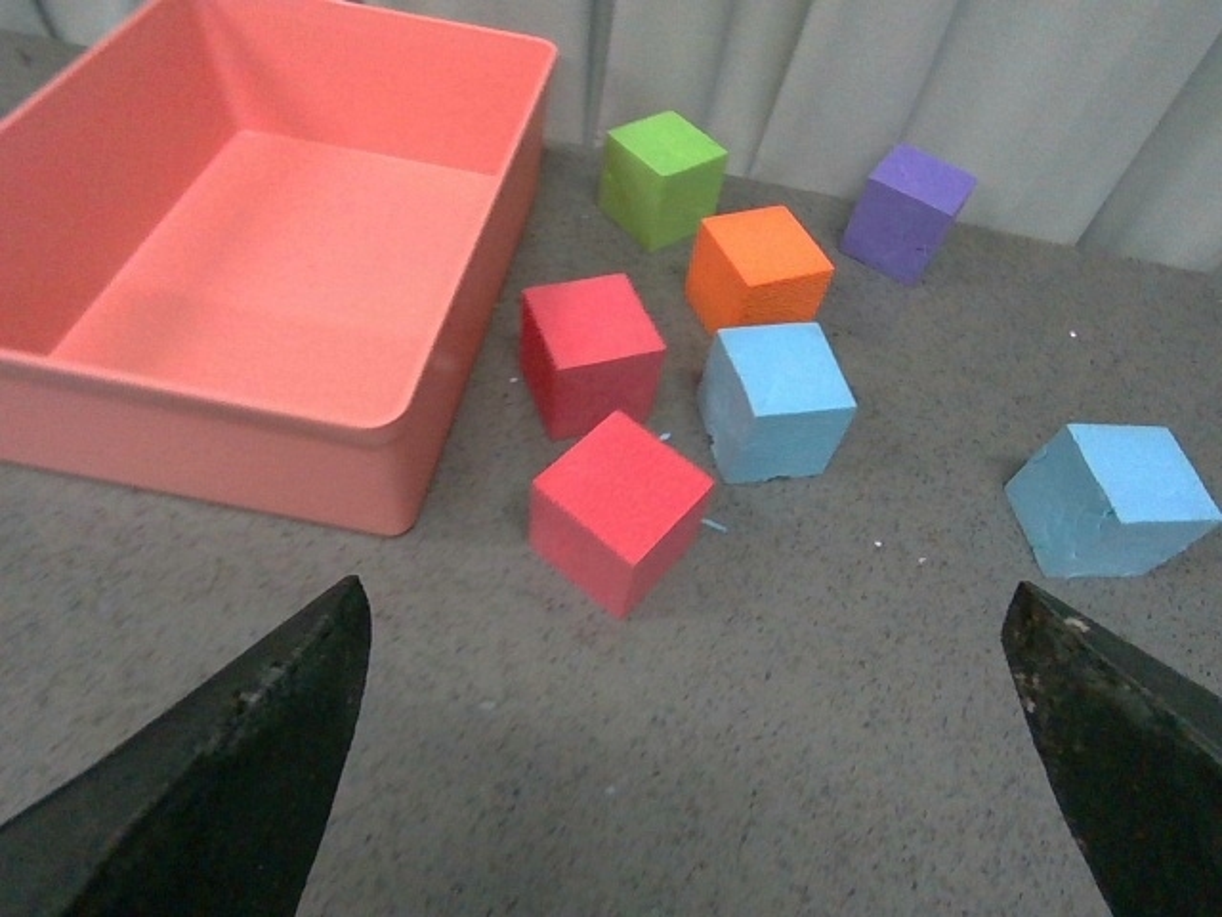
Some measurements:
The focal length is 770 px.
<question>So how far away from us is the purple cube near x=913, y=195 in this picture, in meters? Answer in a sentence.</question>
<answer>From where the picture was taken, the purple cube near x=913, y=195 is about 0.502 m away.</answer>
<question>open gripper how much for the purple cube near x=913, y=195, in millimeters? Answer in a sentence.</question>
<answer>The physical width of the purple cube near x=913, y=195 comes out to 61 mm.</answer>
